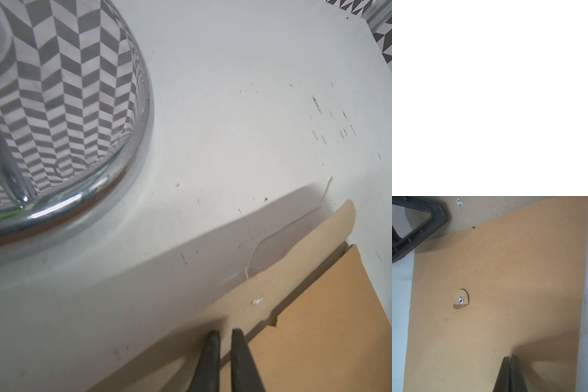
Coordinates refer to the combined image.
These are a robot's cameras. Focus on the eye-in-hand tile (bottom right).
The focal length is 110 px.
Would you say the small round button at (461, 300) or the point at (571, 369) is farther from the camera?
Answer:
Out of the small round button at (461, 300) and the point at (571, 369), the one further from the camera is the small round button at (461, 300).
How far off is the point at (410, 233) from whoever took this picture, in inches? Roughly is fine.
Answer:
The point at (410, 233) has a depth from the camera of 5 inches.
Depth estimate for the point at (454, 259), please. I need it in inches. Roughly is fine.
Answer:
Along the camera's viewing axis, the point at (454, 259) is 6 inches out.
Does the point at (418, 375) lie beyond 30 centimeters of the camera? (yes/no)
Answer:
no
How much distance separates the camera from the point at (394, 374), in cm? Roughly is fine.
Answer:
Relative to the camera, the point at (394, 374) sits at a depth of 21 centimeters.
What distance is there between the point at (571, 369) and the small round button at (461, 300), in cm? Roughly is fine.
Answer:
The straight-line distance between the point at (571, 369) and the small round button at (461, 300) is 11 centimeters.
